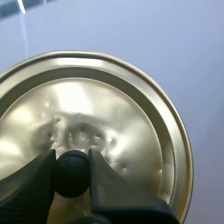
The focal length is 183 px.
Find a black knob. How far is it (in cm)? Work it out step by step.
Location: (72, 170)
Endpoints: (71, 151), (71, 197)
Span in the image = 197 - 151 = 46 px
Physical span: about 2.9 cm
Distance from the camera = focal length * physical span / span in the image = 183 * 2.9 / 46 = 11.5 cm
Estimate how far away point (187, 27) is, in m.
0.493
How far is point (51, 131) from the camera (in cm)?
14.6
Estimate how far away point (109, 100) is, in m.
0.152
